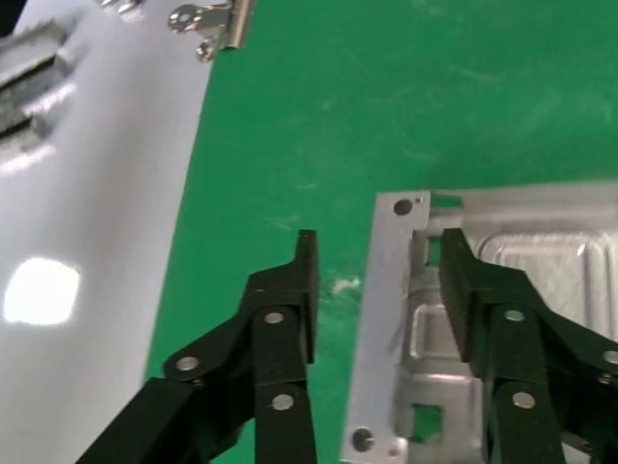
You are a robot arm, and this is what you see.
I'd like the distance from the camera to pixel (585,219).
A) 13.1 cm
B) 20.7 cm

B

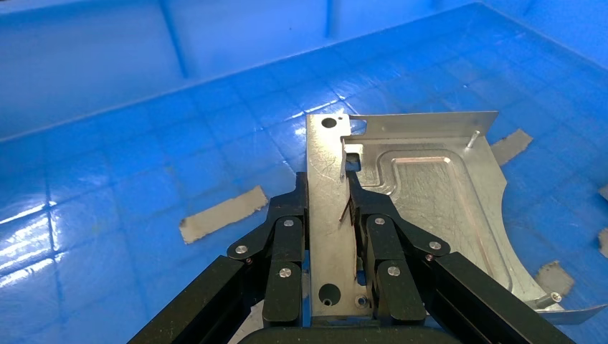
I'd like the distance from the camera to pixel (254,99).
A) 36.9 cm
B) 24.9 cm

A

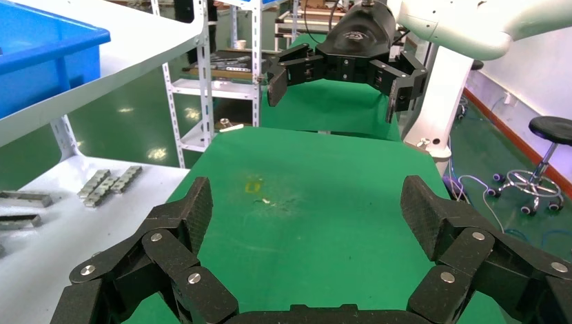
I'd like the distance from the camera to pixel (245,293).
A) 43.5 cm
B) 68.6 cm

A

